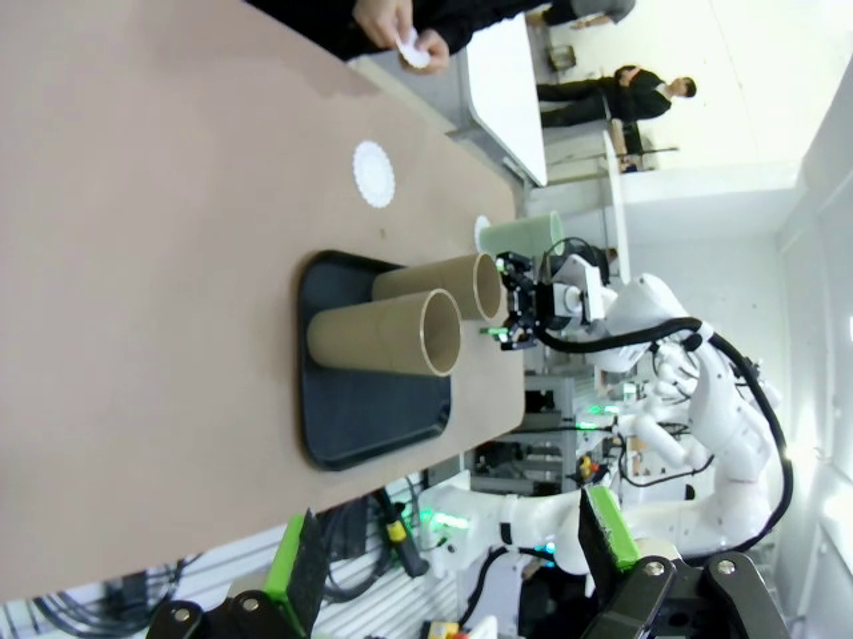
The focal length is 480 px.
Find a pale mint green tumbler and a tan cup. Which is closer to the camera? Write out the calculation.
Pale mint green tumbler: pixel (528, 236), depth ~ 90.6 cm
Tan cup: pixel (409, 333), depth ~ 45.3 cm
Comparison: 45.3 < 90.6
Closer: tan cup
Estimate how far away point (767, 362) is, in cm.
386.7
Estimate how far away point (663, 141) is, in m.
3.842
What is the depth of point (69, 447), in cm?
29.3
